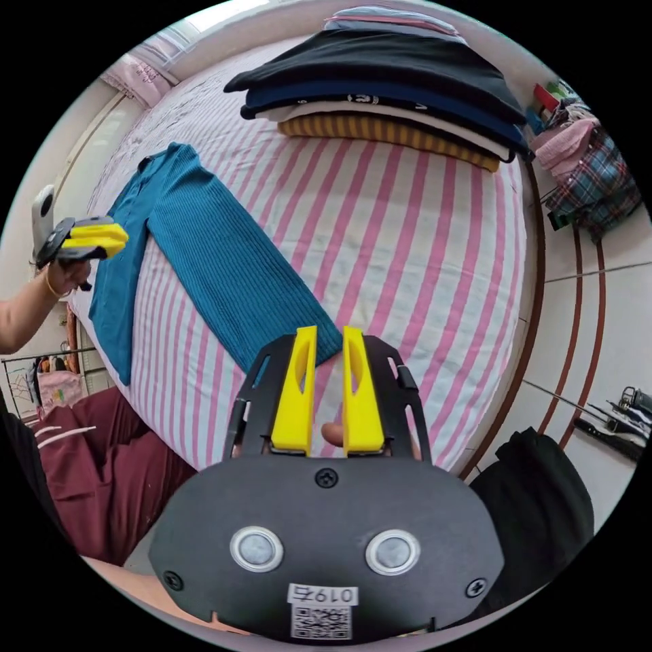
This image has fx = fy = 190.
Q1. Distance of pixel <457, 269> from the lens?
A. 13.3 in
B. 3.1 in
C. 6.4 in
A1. C. 6.4 in

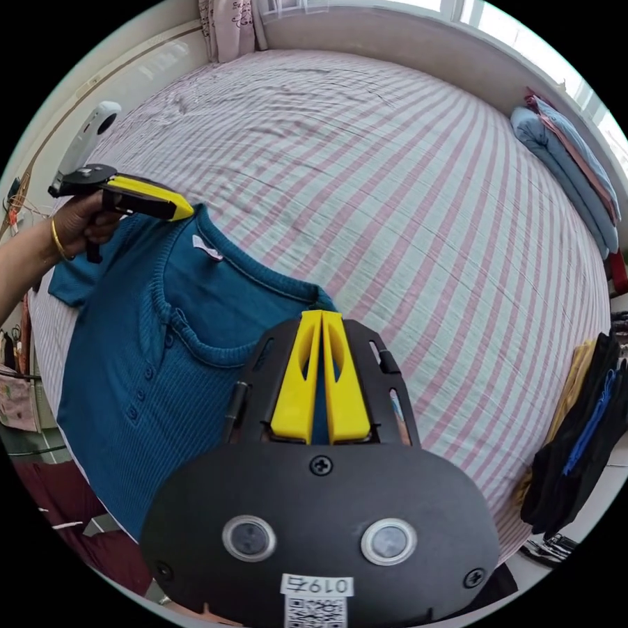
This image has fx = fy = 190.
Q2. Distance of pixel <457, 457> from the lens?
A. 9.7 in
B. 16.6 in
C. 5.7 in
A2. C. 5.7 in

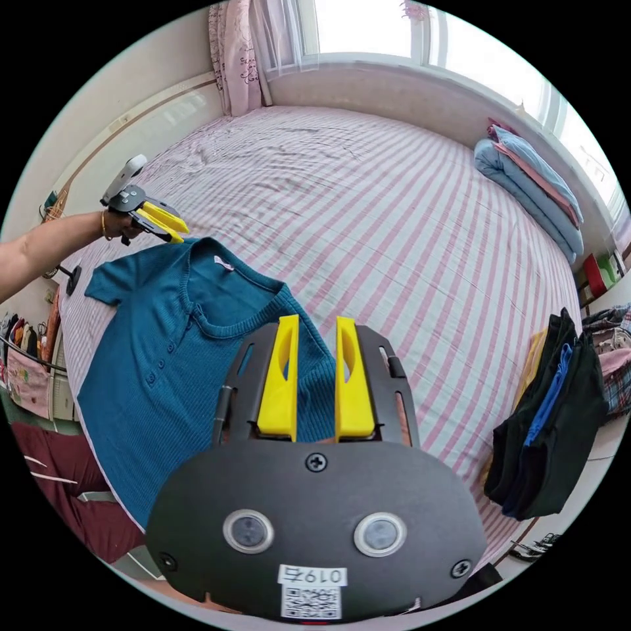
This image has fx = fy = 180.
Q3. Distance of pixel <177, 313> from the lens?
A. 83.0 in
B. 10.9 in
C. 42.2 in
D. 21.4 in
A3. B. 10.9 in

